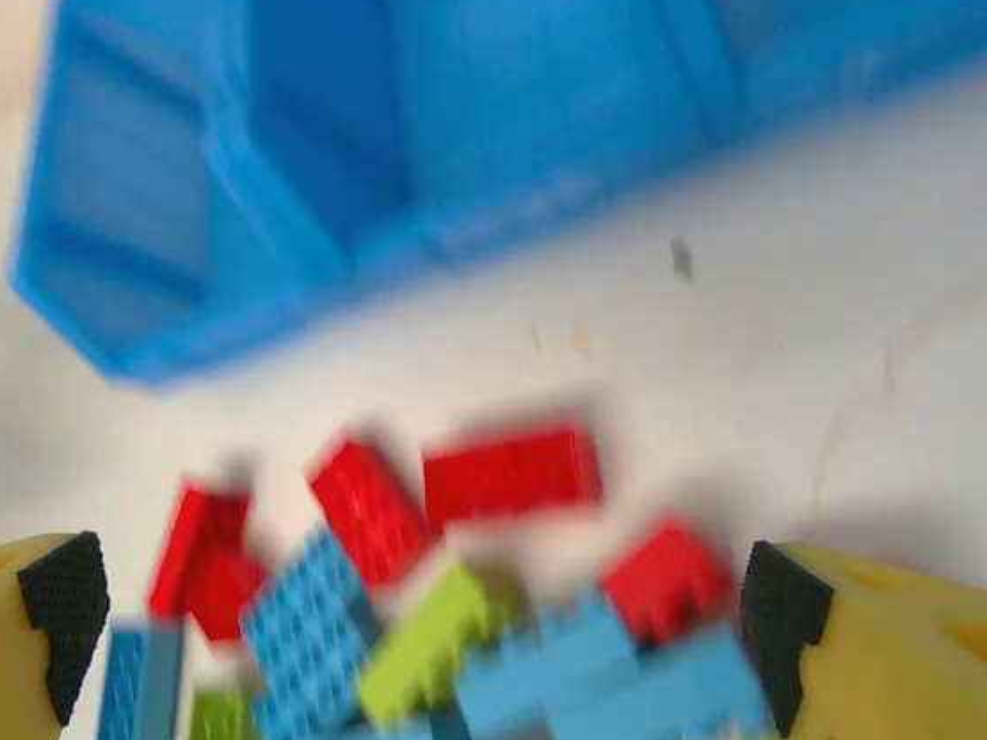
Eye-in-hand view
Operator: Would tapping the light blue lego @ (143, 667) from the left move it closer to the middle of the image?
Robot: Yes.
Operator: To make space for a caption beside the lime green brick @ (408, 675), away from the light blue lego @ (143, 667), should the image be padded on the left or right edge?
Robot: Right.
